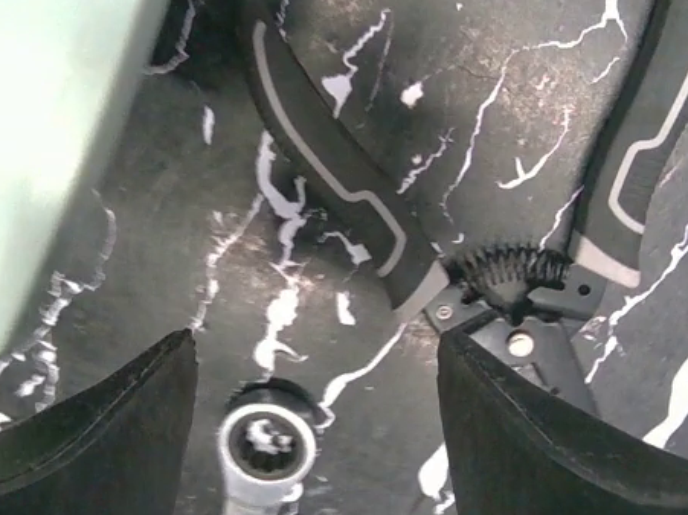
lens-to-ratchet wrench near (x=263, y=444) distance	22.5 cm
shallower of the toolbox near (x=26, y=84) and the spring-loaded pliers near (x=653, y=128)	the toolbox
measured depth of the spot at pixel (x=282, y=415)	21.4 cm
direct distance the ratchet wrench near (x=263, y=444)–the toolbox near (x=26, y=84)	15.8 cm
